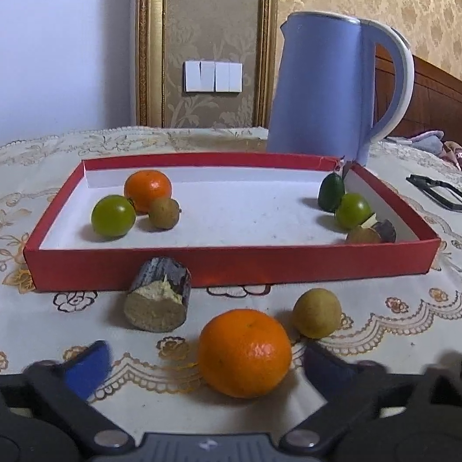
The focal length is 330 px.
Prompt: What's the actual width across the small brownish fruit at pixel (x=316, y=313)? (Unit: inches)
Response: Width-wise, the small brownish fruit at pixel (x=316, y=313) comes in at 1.2 in.

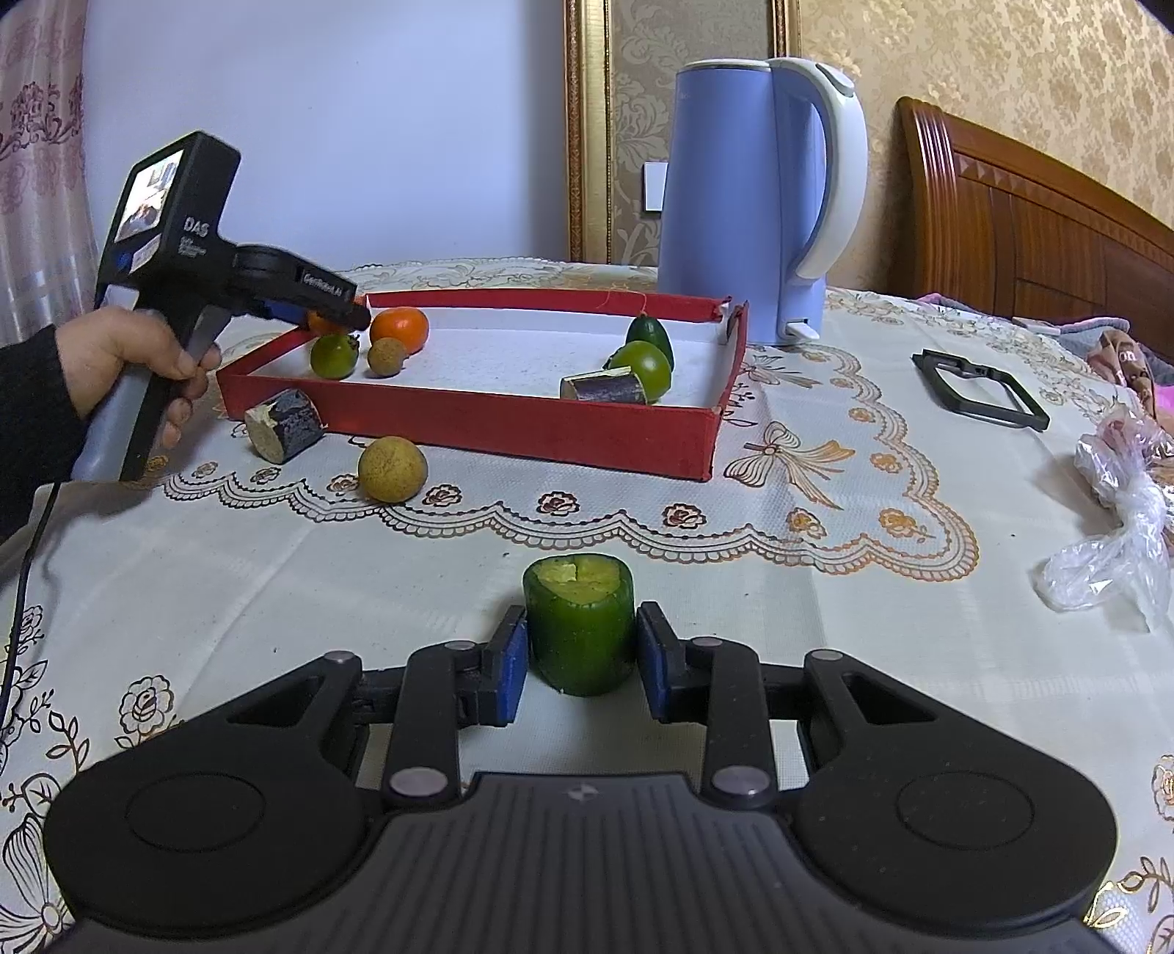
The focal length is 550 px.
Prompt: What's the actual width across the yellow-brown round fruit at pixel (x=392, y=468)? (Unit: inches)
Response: Width-wise, the yellow-brown round fruit at pixel (x=392, y=468) comes in at 1.3 in.

